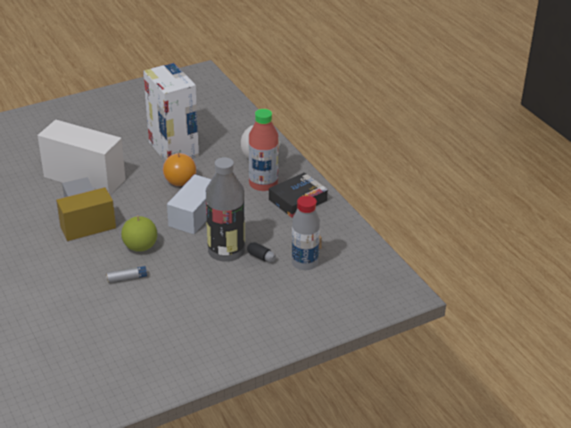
The image puts the point at column 359, row 202 at a depth of 322 centimeters.
From the lens, the battery at column 127, row 274 is about 176 centimeters away.
Between the point at column 73, row 236 and the point at column 557, row 42, the greater distance from the camera belongs to the point at column 557, row 42.
Between the point at column 197, row 357 and the point at column 211, row 172, the nearer to the camera turns out to be the point at column 197, row 357.
From where the picture was taken, the box at column 189, row 206 is about 185 centimeters away.
In the real scene, the point at column 174, row 102 and the battery at column 127, row 274 are separated by 37 centimeters, point to point.
Seen from the camera, the plug at column 260, row 252 lies at a depth of 180 centimeters.
